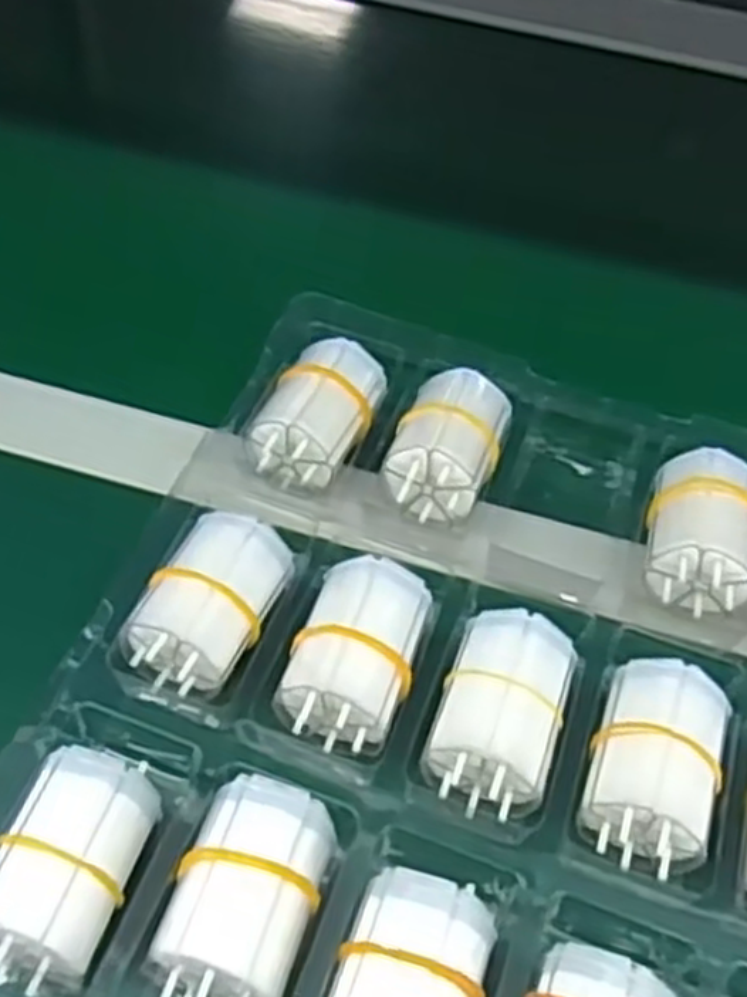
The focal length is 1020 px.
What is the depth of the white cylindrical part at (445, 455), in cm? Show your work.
Endpoints: (486, 377), (406, 514)
Actual size ≈ 6.3 cm
Apparent size = √((486 − 406)² + (514 − 377)²) = 159 px
Depth = focal length × actual size / apparent size = 1020 × 6.3 / 159 = 40.4 cm
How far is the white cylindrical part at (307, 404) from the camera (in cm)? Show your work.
Endpoints: (360, 344), (273, 481)
Actual size ≈ 6.4 cm
Apparent size = √((360 − 273)² + (481 − 344)²) = 162 px
Depth = focal length × actual size / apparent size = 1020 × 6.4 / 162 = 40.3 cm
